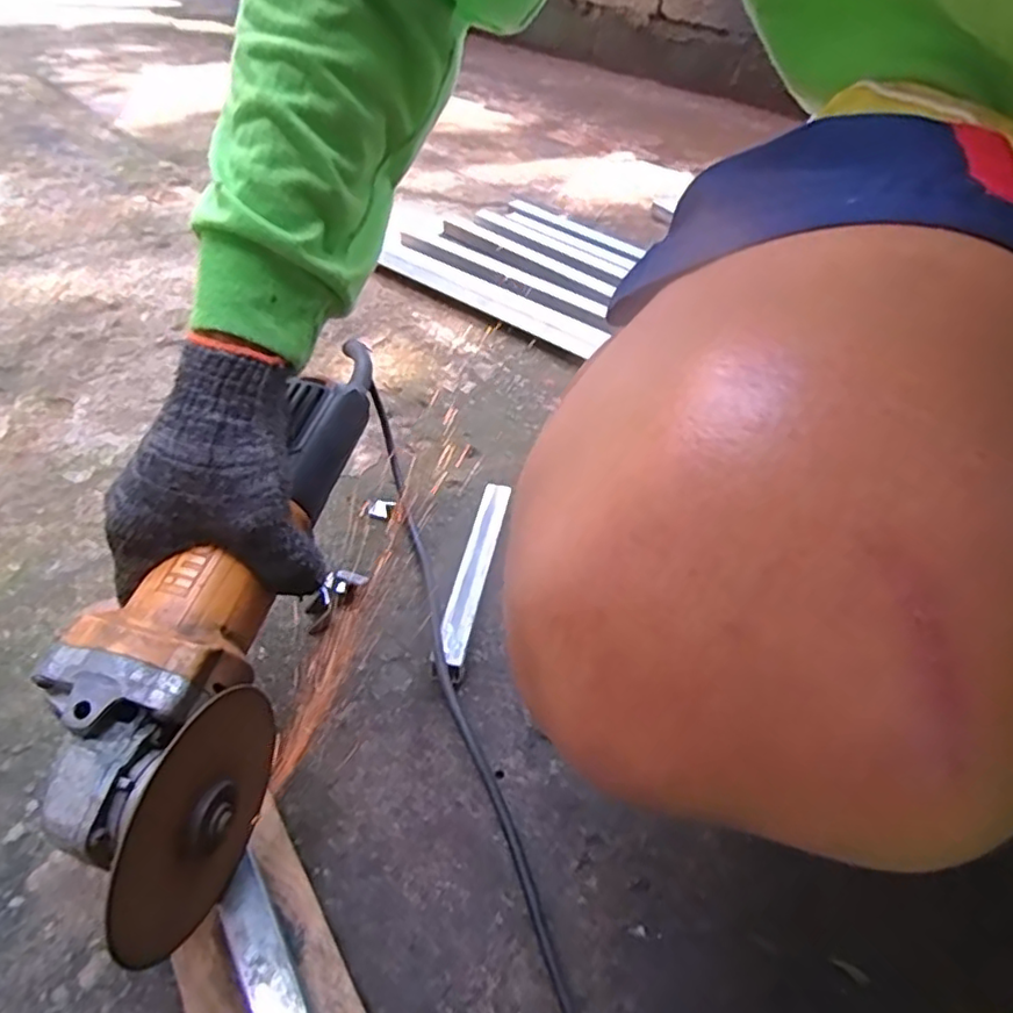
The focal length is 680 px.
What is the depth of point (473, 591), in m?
0.464
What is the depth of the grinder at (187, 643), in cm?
34.9
